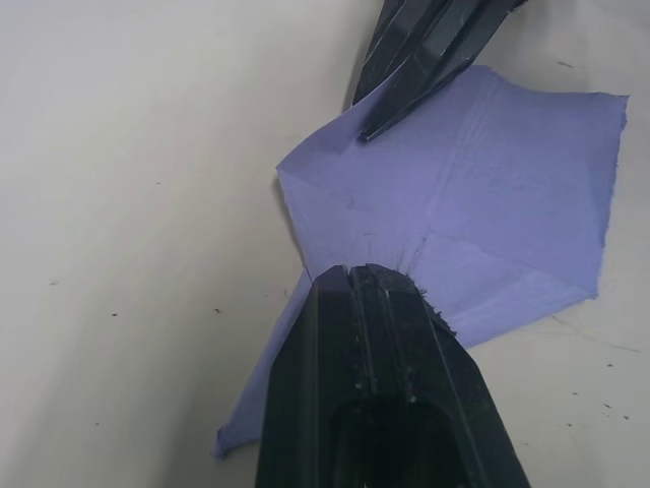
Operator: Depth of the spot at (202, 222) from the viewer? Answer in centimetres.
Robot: 10.5cm
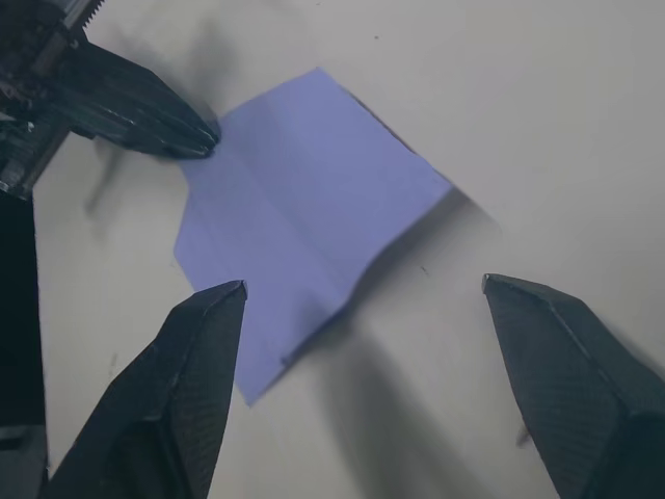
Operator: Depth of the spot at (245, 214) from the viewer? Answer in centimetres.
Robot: 15.6cm
